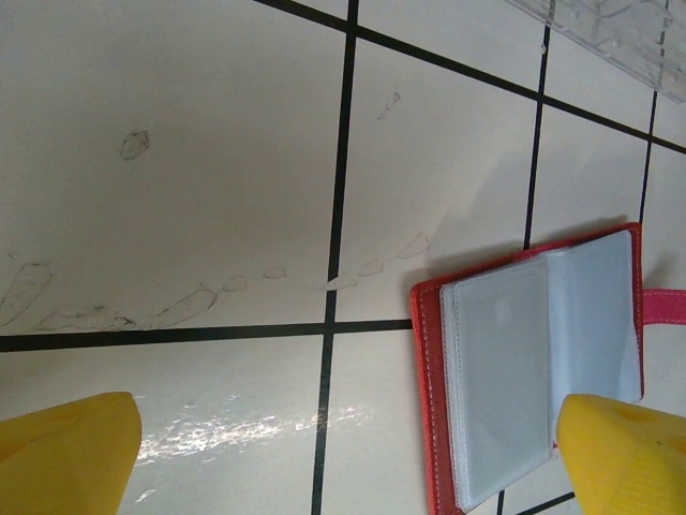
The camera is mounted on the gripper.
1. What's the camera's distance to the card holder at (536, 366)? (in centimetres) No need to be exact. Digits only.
19
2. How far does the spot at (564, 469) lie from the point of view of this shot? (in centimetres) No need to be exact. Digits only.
22
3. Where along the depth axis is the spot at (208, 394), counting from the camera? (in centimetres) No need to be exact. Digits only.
13
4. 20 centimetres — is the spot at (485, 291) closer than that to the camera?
yes
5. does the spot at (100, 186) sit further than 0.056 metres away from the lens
yes
